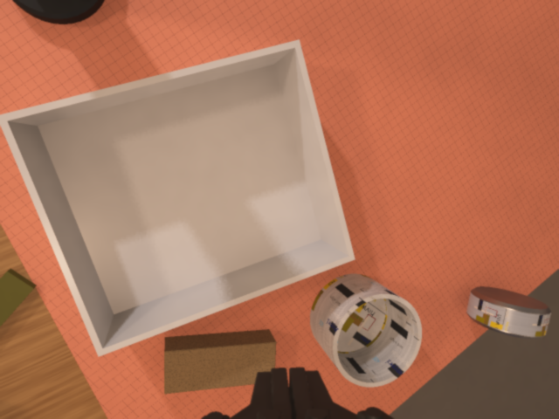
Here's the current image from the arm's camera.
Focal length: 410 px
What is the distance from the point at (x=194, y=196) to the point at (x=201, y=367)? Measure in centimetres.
17.1 centimeters
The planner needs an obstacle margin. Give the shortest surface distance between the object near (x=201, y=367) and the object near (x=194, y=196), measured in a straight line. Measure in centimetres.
3.9 centimeters
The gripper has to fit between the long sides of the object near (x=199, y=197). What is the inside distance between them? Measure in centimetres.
19.2 centimeters
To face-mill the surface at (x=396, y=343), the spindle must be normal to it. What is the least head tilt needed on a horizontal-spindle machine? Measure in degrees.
0 degrees
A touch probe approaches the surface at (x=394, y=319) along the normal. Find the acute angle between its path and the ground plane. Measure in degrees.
0 degrees
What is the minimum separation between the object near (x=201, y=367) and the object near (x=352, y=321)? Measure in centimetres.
4.8 centimeters
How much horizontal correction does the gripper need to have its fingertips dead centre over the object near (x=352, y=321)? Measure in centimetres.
19.8 centimeters
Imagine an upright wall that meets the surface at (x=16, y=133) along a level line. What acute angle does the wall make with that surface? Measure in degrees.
1 degree
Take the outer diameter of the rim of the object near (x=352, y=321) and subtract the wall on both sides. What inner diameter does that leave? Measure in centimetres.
9.1 centimeters
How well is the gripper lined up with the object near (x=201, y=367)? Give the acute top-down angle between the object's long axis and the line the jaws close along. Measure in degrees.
2 degrees
